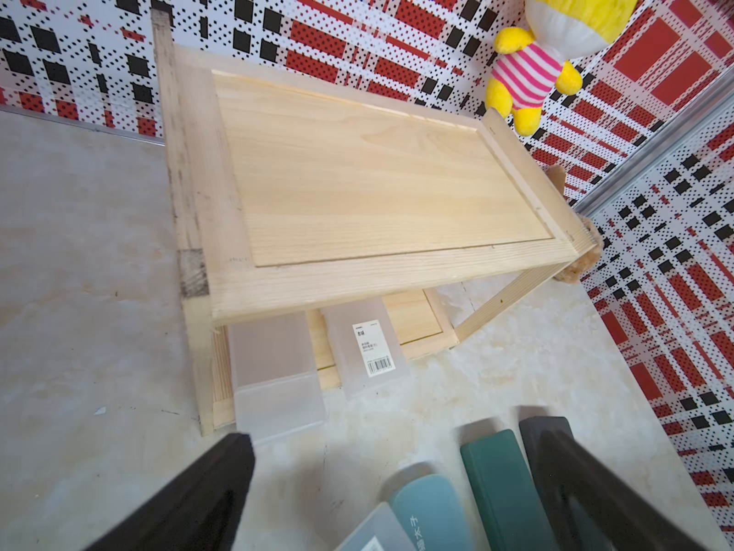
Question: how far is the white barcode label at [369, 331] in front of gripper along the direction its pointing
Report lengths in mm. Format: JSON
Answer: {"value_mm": 215}

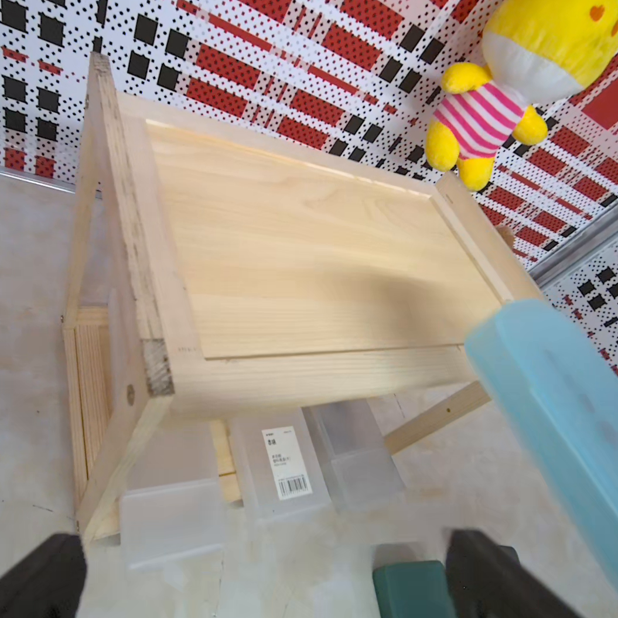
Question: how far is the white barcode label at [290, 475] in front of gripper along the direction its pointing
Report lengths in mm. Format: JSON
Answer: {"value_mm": 183}

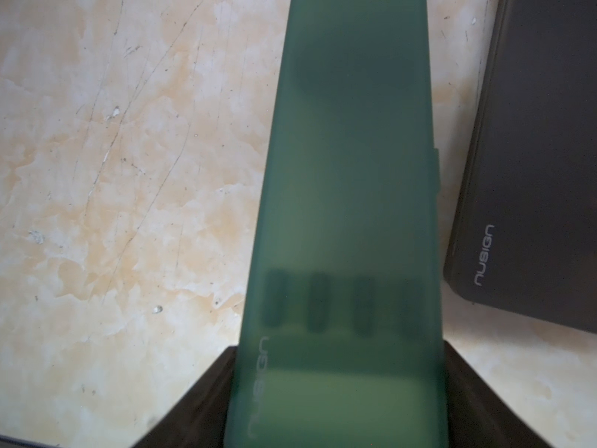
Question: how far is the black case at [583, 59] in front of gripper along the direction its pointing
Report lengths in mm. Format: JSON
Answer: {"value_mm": 69}

